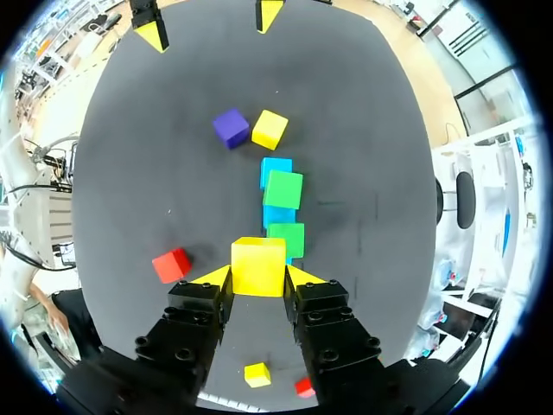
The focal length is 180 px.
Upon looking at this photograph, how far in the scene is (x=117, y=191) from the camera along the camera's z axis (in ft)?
0.629

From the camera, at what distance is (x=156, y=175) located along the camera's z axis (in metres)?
0.199

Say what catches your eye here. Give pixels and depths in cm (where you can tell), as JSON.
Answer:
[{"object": "green cube", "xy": [287, 239]}, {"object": "yellow cube", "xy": [258, 265], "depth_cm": 9.5}]

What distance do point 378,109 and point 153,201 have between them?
0.362 metres

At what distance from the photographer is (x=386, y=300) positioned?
0.720 ft

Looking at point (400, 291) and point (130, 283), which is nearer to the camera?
point (130, 283)

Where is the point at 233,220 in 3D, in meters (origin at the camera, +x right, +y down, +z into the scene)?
(-0.035, 0.021, 0.205)

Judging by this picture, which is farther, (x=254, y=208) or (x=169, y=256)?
(x=254, y=208)

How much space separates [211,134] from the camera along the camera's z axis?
20.7cm

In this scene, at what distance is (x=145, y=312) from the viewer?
0.187 m

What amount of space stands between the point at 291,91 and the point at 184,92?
15.1 cm

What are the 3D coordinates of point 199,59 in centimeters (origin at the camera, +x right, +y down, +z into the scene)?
(-10.4, -22.5, 20.9)

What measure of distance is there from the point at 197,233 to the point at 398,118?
1.212ft

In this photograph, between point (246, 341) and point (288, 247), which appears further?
point (246, 341)

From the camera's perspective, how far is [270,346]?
0.657ft

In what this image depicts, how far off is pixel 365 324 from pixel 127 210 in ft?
1.303

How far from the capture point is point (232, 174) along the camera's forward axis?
20.7cm

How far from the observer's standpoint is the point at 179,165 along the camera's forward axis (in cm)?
20.2
